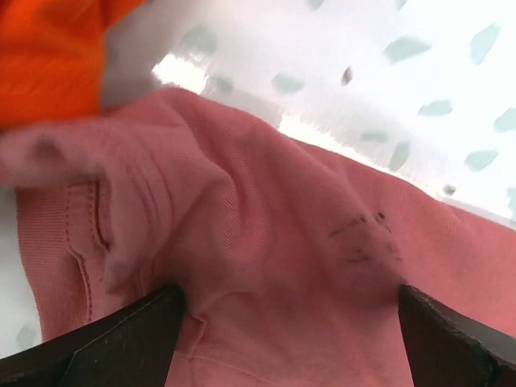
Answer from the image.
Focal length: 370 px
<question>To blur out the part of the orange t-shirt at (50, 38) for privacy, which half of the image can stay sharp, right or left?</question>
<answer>Right</answer>
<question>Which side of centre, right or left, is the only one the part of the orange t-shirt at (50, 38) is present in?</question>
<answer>Left</answer>
